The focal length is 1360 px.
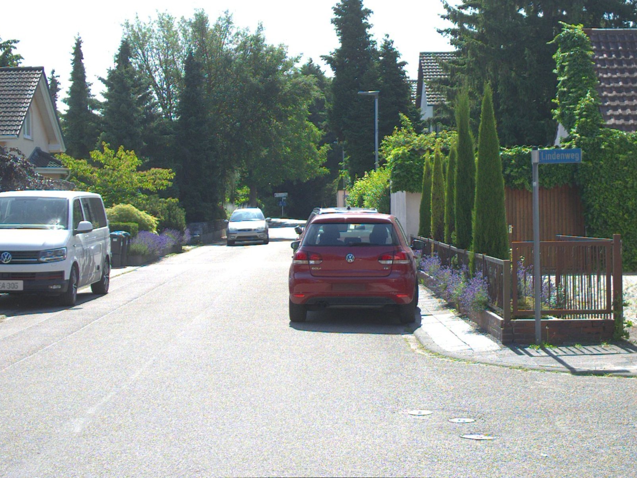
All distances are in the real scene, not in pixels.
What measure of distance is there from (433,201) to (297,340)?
12.9 metres

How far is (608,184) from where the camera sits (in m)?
29.2

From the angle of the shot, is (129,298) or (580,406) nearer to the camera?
(580,406)

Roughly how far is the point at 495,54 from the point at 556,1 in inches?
155

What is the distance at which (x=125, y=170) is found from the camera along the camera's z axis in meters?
50.1

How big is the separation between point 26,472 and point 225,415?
228cm

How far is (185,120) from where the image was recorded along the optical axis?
210ft

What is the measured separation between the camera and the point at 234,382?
12313mm

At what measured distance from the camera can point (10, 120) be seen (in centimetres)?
4530

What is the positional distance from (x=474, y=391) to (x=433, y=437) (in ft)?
7.74

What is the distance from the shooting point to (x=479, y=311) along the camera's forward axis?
16.9 m

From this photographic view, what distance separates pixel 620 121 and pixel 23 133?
21.9 meters

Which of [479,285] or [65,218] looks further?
[65,218]

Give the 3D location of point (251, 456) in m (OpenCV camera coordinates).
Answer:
(-0.42, 1.36, 8.62)

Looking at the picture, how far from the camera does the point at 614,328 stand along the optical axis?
15062 millimetres

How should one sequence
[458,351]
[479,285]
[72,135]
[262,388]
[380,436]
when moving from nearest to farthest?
[380,436]
[262,388]
[458,351]
[479,285]
[72,135]

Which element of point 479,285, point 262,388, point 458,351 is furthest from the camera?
point 479,285

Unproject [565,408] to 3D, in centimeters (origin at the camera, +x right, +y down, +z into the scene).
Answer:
(192, 132, 1064)

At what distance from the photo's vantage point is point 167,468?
8265 millimetres

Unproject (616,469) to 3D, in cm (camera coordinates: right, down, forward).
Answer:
(177, 136, 810)

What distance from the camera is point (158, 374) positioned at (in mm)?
12924

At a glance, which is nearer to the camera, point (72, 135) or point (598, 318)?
point (598, 318)

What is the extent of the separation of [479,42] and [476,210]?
155 ft
